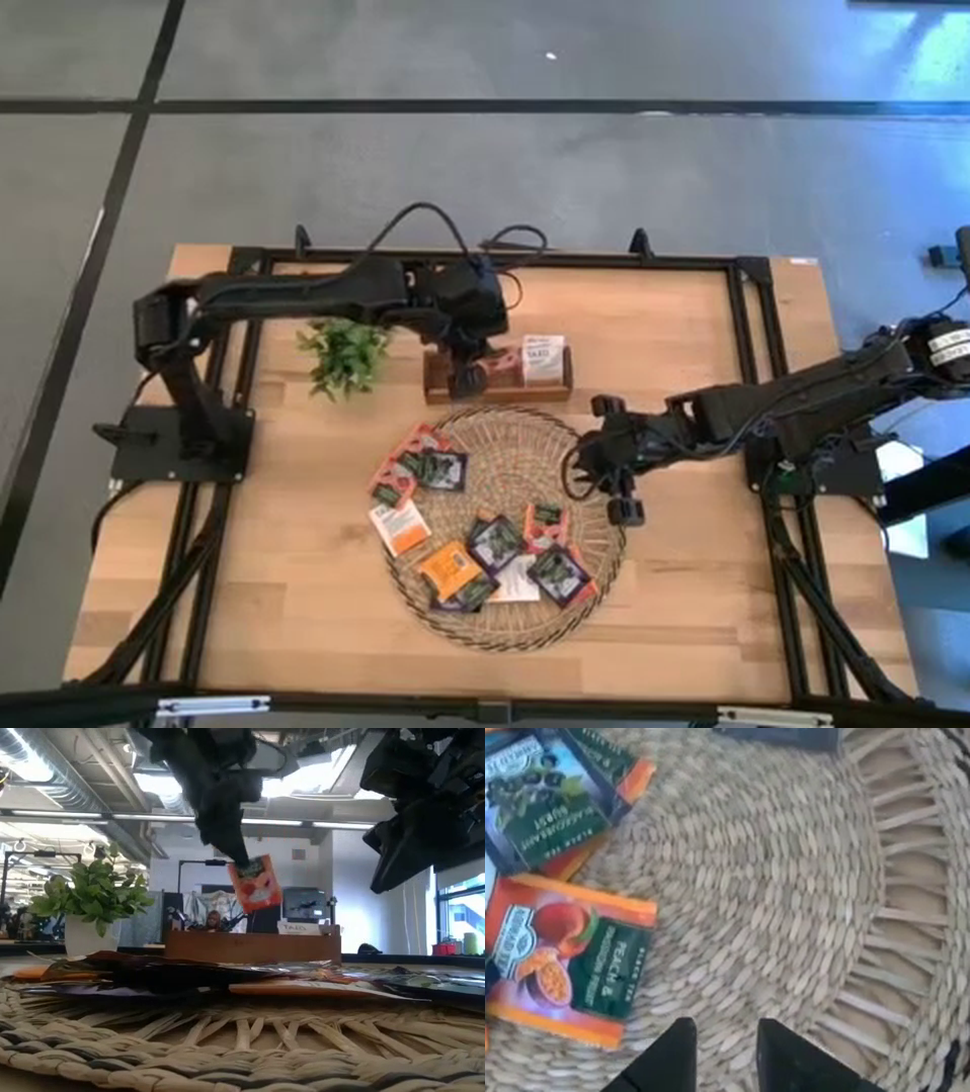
Which horizontal and vertical shift centers the end effector on the dark sachets @ (530, 790)?
A) 8.5cm to the left / 6.3cm down
B) 8.5cm to the left / 6.3cm up
C) 8.5cm to the right / 6.3cm up
D) 8.5cm to the right / 6.3cm down
B) 8.5cm to the left / 6.3cm up
To center the gripper on the orange sachet @ (566, 947), go left or right?
A) left
B) right
A) left
In gripper-forward terms, how far away is the dark sachets @ (530, 790) from the tips?
A) 13.1cm
B) 7.3cm
A) 13.1cm
